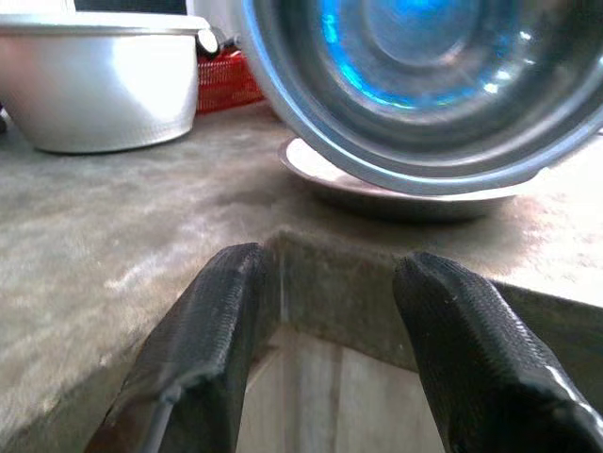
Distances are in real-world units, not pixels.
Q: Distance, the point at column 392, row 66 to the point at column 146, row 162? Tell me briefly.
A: Just about 0.251 metres.
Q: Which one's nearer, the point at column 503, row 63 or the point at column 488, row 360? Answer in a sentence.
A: The point at column 488, row 360 is the nearer one.
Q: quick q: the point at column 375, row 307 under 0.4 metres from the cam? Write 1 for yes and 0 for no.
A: 1
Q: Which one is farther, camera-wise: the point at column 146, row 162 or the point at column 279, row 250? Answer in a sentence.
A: The point at column 146, row 162 is further away.
